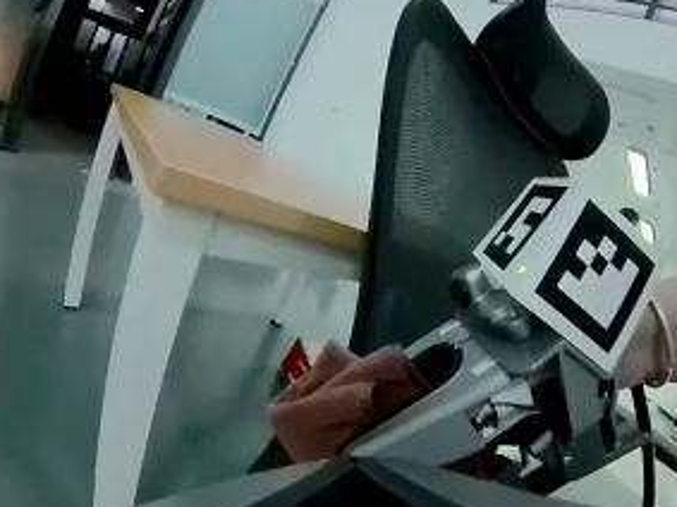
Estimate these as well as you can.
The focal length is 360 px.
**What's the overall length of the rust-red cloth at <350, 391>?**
81 mm

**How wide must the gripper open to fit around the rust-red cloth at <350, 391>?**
46 mm

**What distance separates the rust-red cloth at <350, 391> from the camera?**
179 mm

